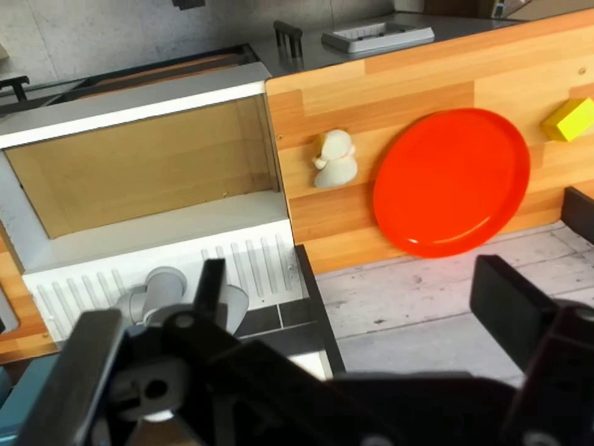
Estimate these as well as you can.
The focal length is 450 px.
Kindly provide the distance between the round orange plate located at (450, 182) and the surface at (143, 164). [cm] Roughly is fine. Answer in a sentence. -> The actual distance between the round orange plate located at (450, 182) and the surface at (143, 164) is close to 38 cm.
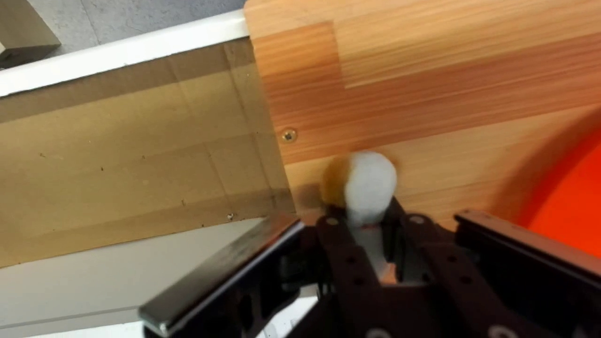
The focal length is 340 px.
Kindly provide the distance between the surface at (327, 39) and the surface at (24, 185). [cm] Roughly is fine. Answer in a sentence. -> The actual distance between the surface at (327, 39) and the surface at (24, 185) is close to 29 cm.
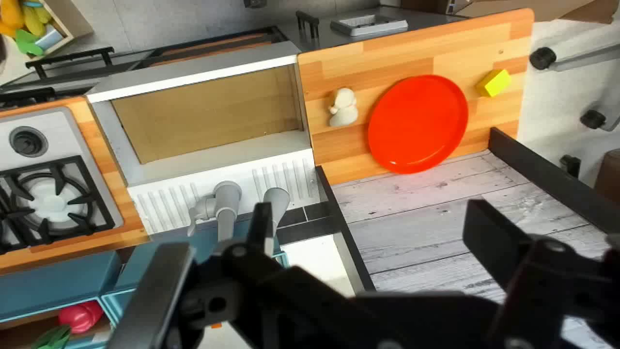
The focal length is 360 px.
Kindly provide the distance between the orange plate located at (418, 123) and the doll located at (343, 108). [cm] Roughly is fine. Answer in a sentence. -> The actual distance between the orange plate located at (418, 123) and the doll located at (343, 108) is close to 15 cm.
